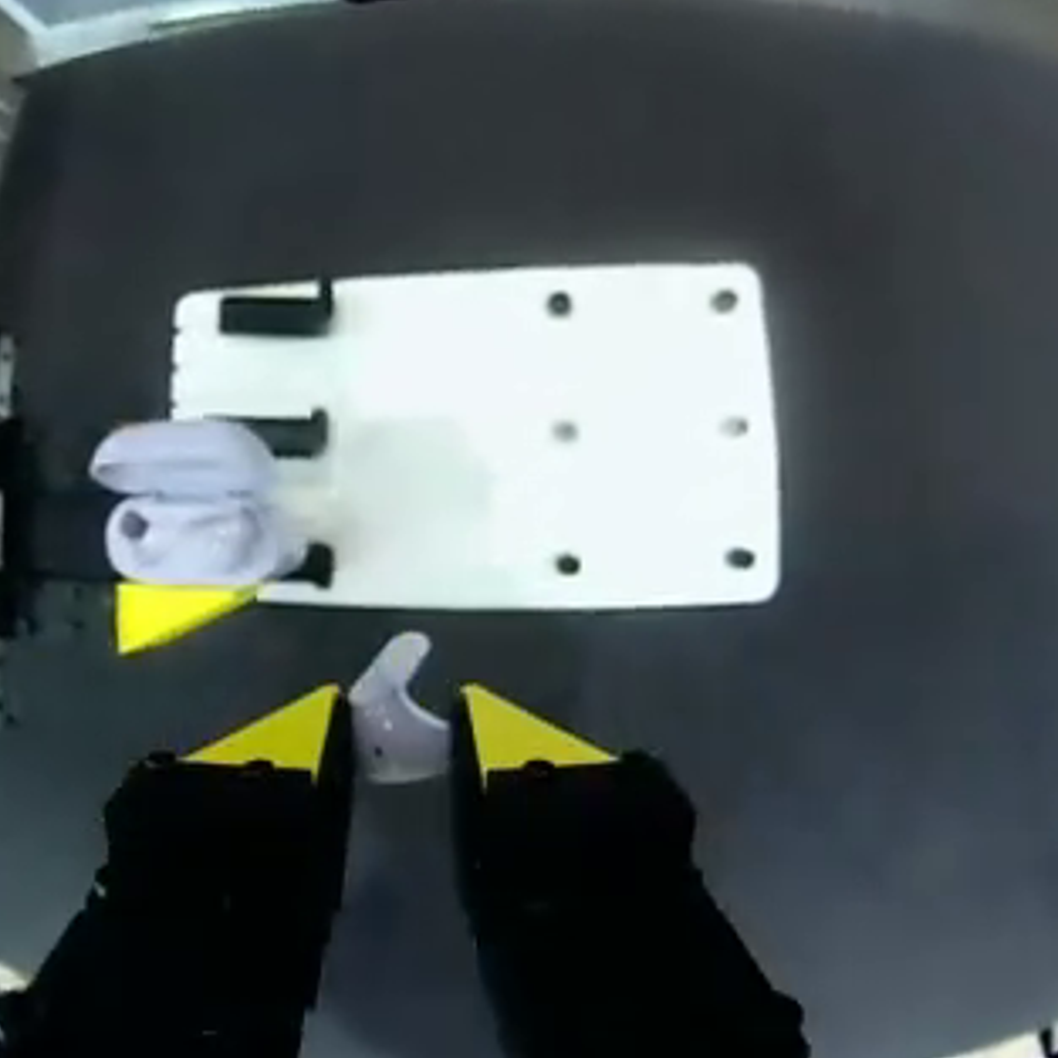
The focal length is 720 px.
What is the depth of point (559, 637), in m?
0.319
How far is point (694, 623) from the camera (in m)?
0.308
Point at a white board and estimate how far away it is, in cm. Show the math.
Location: (552, 430)
Opposite edges: (473, 276), (479, 607)
Apparent size = √((479 - 473)² + (607 - 276)²) = 331 px
Actual size ≈ 15.6 cm
Distance = focal length × actual size / apparent size = 720 × 15.6 / 331 = 33.9 cm
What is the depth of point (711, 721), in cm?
30.1
